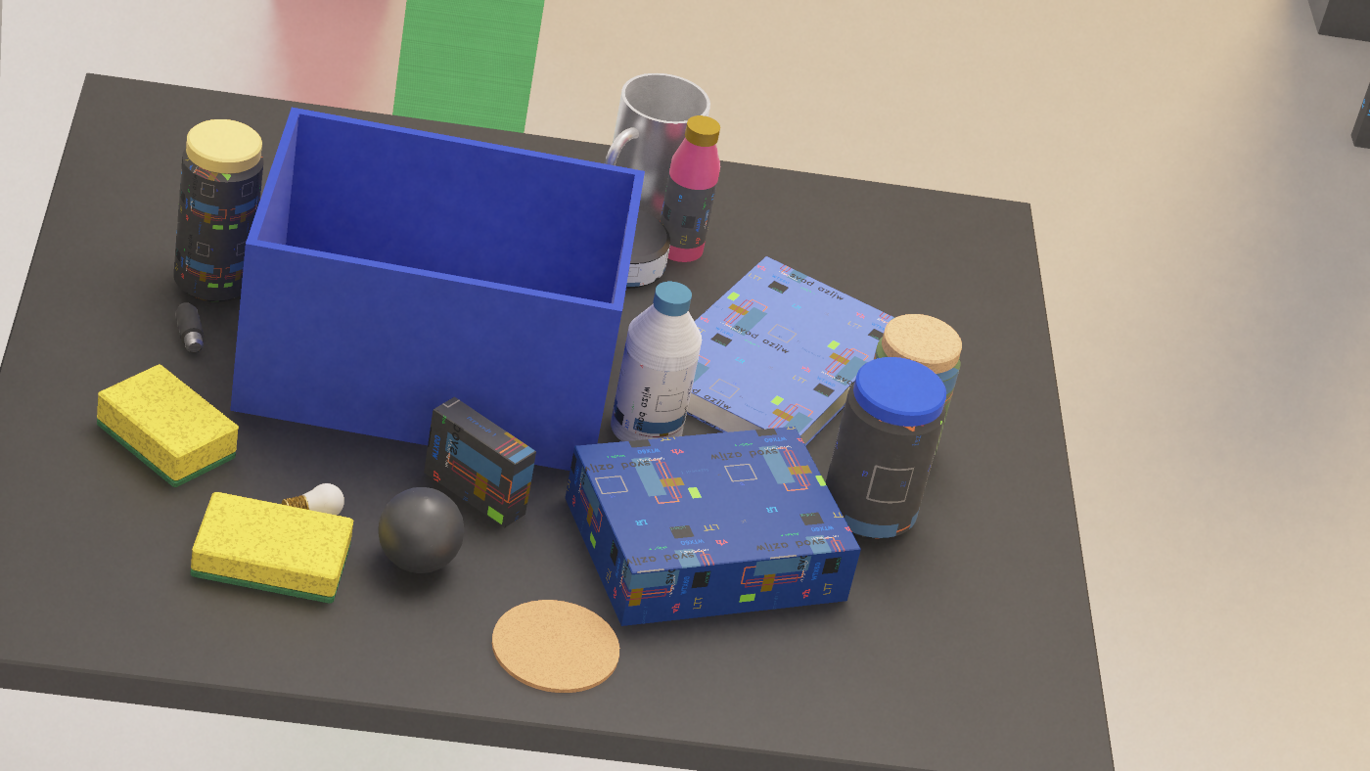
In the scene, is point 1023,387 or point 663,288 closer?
point 663,288

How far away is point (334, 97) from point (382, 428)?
206.1 centimetres

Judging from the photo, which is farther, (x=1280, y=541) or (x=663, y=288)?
(x=1280, y=541)

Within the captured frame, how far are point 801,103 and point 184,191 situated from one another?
2236 millimetres

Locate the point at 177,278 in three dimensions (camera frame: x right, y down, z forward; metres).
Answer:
(-0.433, -0.091, 2.598)

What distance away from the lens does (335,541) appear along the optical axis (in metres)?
2.35

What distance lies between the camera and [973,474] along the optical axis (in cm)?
258.7

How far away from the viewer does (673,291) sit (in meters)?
2.48

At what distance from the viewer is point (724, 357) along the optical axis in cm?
261.8

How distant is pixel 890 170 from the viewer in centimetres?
457.3

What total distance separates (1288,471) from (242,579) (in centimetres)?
216.0

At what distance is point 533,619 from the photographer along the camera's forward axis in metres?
2.35

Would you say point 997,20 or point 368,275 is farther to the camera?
point 997,20

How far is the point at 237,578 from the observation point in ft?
7.64

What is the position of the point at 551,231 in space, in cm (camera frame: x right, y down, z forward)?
(-11.4, -13.1, 259.4)

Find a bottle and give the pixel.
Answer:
(658, 368)

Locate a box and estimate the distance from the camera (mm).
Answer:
[710, 524], 2391 mm

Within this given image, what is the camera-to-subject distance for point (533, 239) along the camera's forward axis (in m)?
2.60

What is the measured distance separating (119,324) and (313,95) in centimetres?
195.9
